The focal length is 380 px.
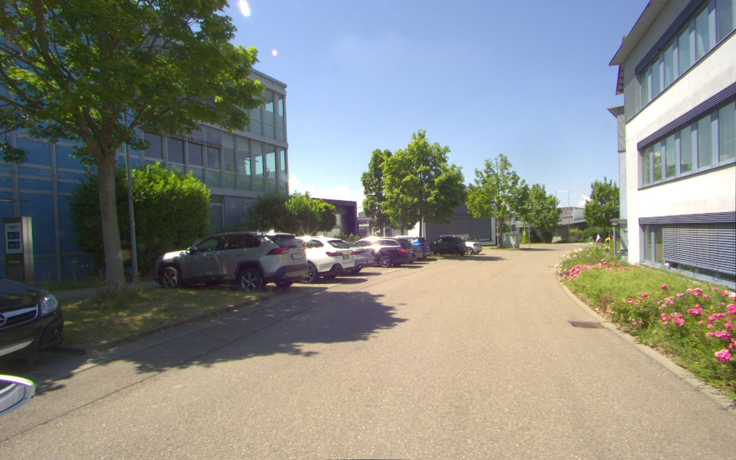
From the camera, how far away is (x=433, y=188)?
28.7m

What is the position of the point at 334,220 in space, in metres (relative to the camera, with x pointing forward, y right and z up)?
(31.11, -2.84, 1.31)

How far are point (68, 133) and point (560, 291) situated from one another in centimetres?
1398

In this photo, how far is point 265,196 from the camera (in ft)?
69.8

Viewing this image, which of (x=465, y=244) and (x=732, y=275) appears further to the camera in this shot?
(x=465, y=244)

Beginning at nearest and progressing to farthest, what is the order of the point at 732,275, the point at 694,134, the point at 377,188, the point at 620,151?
1. the point at 732,275
2. the point at 694,134
3. the point at 620,151
4. the point at 377,188

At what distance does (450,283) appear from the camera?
41.6 feet

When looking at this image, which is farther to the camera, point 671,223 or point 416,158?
point 416,158

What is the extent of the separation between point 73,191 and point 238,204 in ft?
28.8

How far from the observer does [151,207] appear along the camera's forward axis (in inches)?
511

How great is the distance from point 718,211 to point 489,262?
41.5 feet

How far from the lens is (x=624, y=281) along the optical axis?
838 cm

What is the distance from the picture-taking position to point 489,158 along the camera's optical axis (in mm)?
41194

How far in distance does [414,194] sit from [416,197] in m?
0.39

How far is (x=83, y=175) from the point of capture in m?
15.2

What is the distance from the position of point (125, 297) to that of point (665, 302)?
9430 millimetres

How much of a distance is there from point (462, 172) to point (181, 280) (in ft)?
66.0

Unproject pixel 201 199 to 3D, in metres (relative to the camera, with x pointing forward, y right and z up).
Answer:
(14.79, -6.58, 1.43)

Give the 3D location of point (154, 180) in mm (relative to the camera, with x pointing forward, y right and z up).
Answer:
(13822, -7848, 1984)

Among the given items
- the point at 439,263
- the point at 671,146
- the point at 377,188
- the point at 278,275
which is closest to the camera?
the point at 278,275

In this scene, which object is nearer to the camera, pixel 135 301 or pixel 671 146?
pixel 135 301

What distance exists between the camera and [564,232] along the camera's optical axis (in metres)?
66.1

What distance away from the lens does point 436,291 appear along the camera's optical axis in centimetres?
1077
